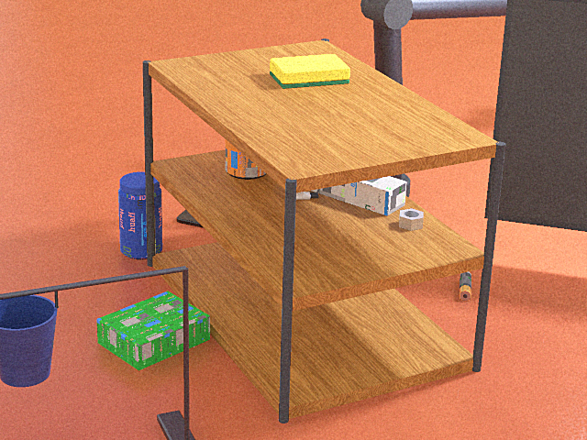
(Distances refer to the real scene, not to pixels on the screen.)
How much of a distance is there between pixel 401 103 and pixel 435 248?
0.206m

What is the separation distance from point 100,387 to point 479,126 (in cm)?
119.1

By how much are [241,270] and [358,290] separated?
39.3cm

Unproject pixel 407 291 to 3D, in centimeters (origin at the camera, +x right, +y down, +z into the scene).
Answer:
(17.5, 11.0, 190.7)

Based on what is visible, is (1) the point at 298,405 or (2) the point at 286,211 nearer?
(2) the point at 286,211

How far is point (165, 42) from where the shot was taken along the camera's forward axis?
301.1cm

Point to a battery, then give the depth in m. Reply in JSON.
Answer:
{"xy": [465, 286], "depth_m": 1.890}

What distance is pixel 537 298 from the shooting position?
74.84 inches

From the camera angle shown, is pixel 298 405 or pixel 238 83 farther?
pixel 238 83

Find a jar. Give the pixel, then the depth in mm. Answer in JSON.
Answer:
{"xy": [137, 215], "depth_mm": 1938}

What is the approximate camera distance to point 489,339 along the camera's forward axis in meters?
1.785

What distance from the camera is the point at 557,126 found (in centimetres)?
188.3

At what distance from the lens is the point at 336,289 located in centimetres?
154.0

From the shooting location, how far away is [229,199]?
1.773 meters

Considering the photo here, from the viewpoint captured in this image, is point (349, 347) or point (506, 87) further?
point (506, 87)

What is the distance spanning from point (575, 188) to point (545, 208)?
0.058m

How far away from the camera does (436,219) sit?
1.732 meters

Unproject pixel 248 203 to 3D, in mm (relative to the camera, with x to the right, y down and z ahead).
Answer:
(-64, -24, 1763)

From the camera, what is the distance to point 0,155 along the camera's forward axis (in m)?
2.347
